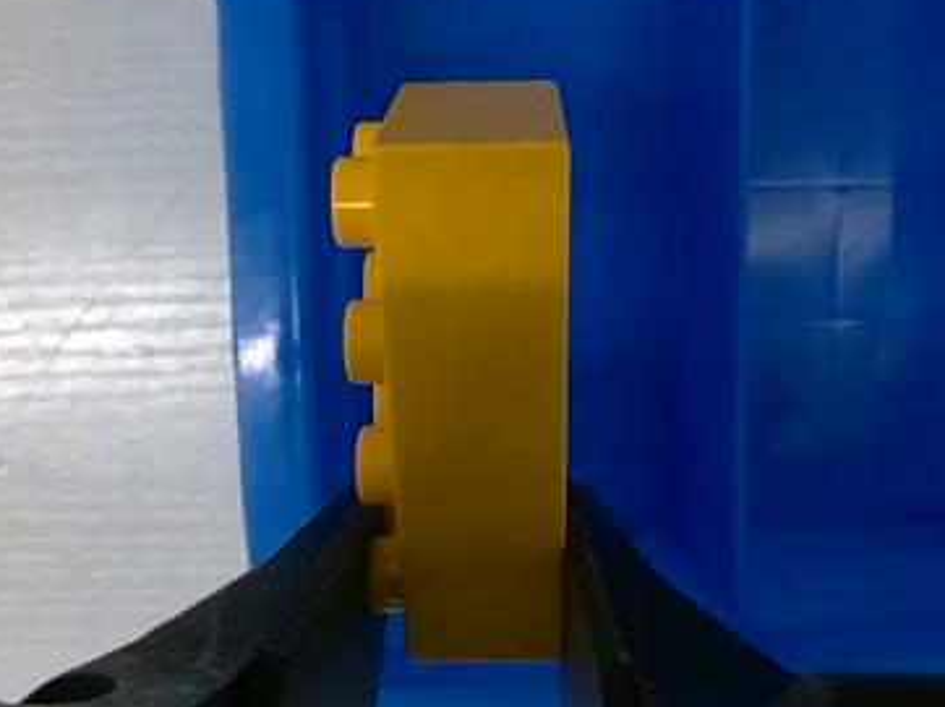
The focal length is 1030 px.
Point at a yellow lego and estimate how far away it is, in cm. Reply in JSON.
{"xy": [450, 186], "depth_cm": 9.8}
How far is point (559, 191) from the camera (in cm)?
9.8
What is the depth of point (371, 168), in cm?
9.7
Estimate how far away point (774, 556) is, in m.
0.249
